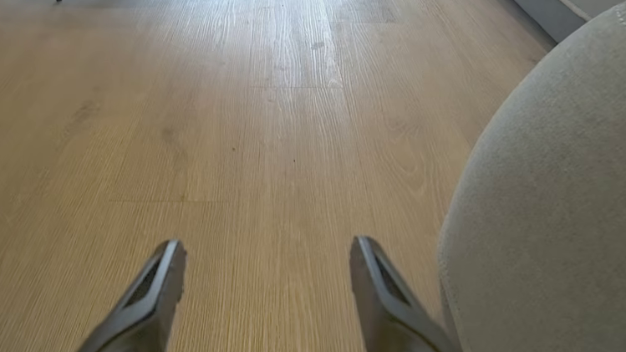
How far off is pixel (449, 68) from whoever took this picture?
82.9 cm
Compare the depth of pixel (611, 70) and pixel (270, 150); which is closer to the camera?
Pixel (611, 70)
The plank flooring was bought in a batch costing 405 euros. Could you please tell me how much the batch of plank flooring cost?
The batch of plank flooring cost 405 euros.
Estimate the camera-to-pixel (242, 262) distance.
48.2 cm
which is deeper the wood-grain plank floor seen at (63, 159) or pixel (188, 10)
Pixel (188, 10)
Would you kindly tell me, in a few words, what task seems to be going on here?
No clear task; the gripper is empty
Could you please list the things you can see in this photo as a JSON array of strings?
["wood-grain plank floor", "two gripper fingers", "rounded grey fabric-covered object", "grey object in the top right corner"]
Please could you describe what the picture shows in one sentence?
An open, empty gripper points out over a wood-grain plank floor, with a rounded grey fabric-covered object on the right.
